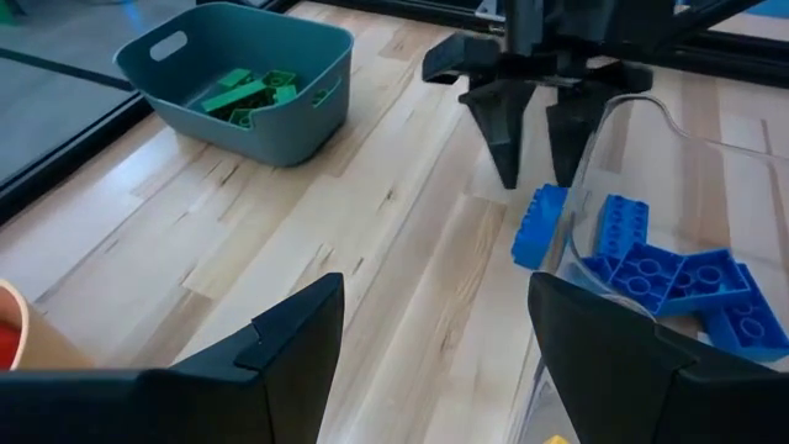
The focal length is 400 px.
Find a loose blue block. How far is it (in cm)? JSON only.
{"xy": [540, 228], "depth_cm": 30.1}
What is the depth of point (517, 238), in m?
0.305
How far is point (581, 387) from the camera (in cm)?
8.2
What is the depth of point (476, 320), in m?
0.289
